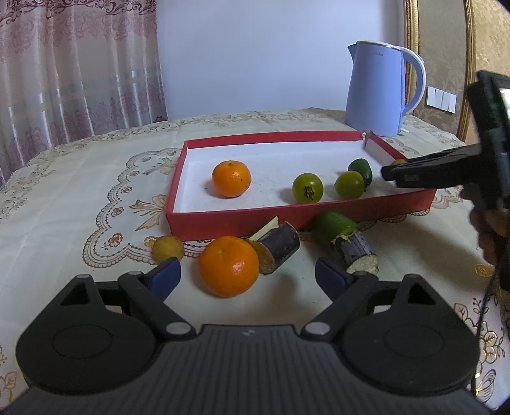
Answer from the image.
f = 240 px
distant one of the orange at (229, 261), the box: The box
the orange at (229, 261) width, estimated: 4.1 centimetres
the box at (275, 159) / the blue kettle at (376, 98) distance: 32.4 centimetres
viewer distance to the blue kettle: 45.4 centimetres
